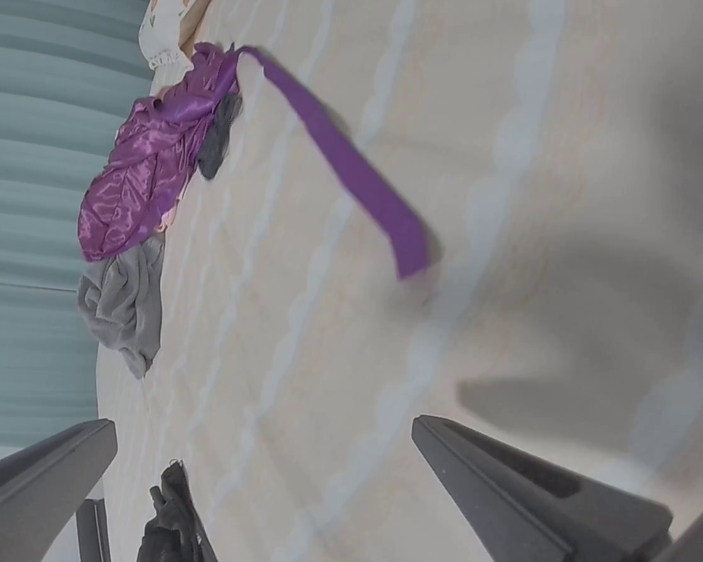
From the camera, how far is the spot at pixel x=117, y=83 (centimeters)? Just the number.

101.8

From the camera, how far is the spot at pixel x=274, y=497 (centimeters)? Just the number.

17.6

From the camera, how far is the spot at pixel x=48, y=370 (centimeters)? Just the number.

143.8

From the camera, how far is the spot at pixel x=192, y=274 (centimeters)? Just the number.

31.8

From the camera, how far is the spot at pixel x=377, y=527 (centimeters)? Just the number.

12.6

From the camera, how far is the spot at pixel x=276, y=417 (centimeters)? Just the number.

18.6

